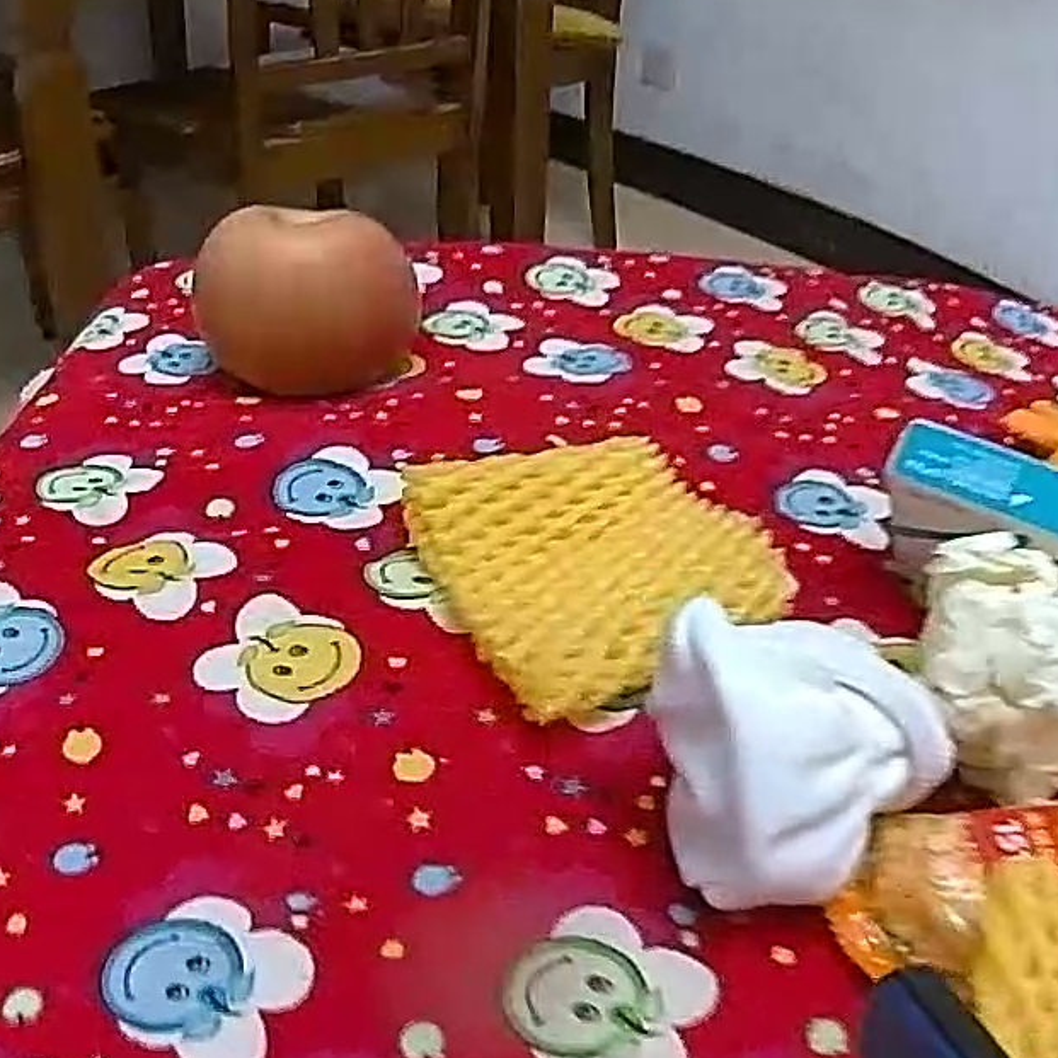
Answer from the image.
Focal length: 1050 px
Query: relative to the apple, is the crumpled paper ball left or right in the picture?
Result: right
Query: Tell me which way the white sock-like cloth at x=784, y=753 should move sideways to be centred in the frame.
Result: left
Query: Picture-wise, is the apple up or down from the blue box at x=1057, y=506?
Result: up
Query: Is the white sock-like cloth at x=784, y=753 farther from the camera than the apple? Answer farther if so, closer if not.
Result: closer
Query: The apple doesn't move, so does the blue box at x=1057, y=506 have to travel farther from the camera or closer to the camera to get to it?
Result: farther
Query: The blue box at x=1057, y=506 is the target. Which way does the apple have to move in the image to reach it, right or left?
Result: right
Query: From the camera's viewpoint, does the crumpled paper ball sit closer or farther than the apple?
Result: closer
